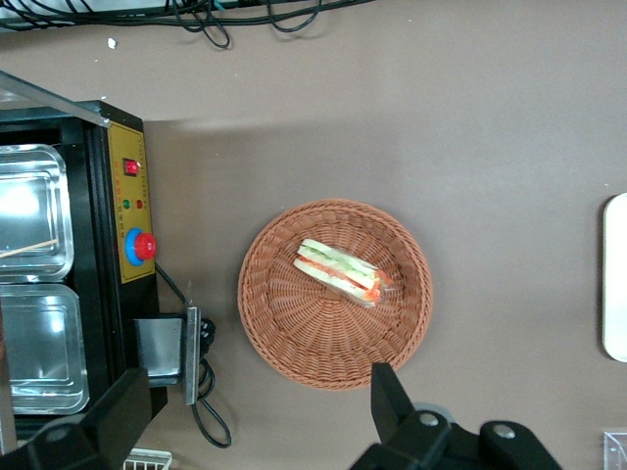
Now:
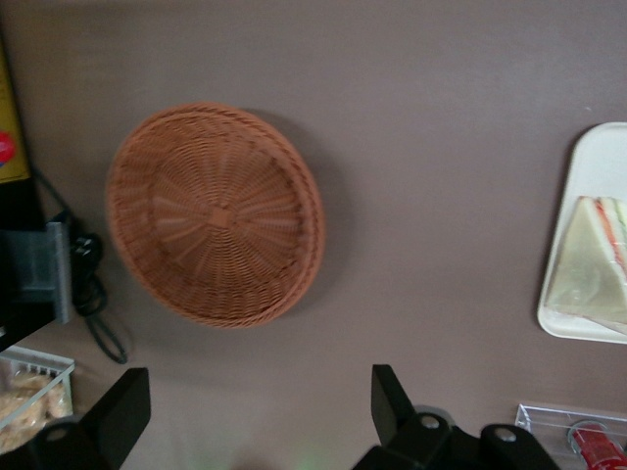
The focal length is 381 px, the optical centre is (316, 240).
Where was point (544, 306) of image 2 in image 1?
[606, 338]
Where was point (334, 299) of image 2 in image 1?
[431, 353]
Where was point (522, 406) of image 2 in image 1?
[608, 434]
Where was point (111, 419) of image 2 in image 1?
on the gripper
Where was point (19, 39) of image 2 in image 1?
[159, 162]
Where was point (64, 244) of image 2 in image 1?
[198, 326]
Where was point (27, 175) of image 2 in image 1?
[153, 271]
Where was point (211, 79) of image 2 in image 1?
[322, 182]
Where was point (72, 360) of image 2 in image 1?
[168, 453]
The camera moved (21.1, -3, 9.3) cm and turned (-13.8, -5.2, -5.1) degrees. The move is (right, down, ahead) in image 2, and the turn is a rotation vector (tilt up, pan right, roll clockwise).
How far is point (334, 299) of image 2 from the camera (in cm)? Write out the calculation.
In image 1: (431, 353)
Lens distortion: small
Corrected for the turn = (431, 353) rotated by (13.8, 5.2, 5.1) degrees = (457, 271)
Parallax in x = 457 − 334 = 123 px
Pixels from centre = 457 − 316 = 141 px
Depth = (focal length × move right − pixels from centre × move ahead) / parallax = (381 × 21.1 − 141 × 9.3) / 123 = (8039.1 − 1311.3) / 123 = 6727.8 / 123 = 54.7 cm
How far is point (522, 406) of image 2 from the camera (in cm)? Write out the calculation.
In image 1: (608, 434)
Lens distortion: small
Corrected for the turn = (608, 434) rotated by (13.8, 5.2, 5.1) degrees = (620, 364)
Parallax in x = 620 − 522 = 98 px
Pixels from centre = 620 − 316 = 304 px
Depth = (focal length × move right − pixels from centre × move ahead) / parallax = (381 × 21.1 − 304 × 9.3) / 98 = (8039.1 − 2827.2) / 98 = 5211.9 / 98 = 53.2 cm
